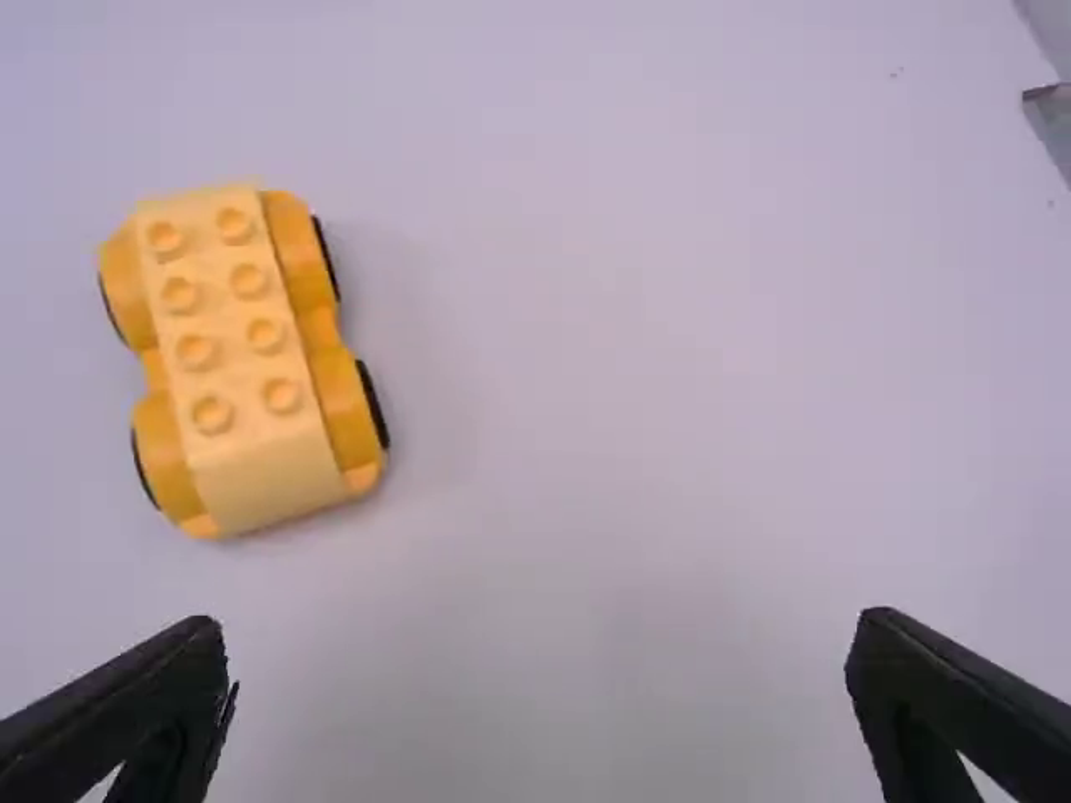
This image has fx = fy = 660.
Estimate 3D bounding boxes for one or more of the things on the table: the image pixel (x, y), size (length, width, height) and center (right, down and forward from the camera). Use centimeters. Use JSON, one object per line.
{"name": "yellow toy car", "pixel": [256, 412], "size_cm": [8.6, 5.7, 4.2], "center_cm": [-7.7, -1.0, 17.8]}

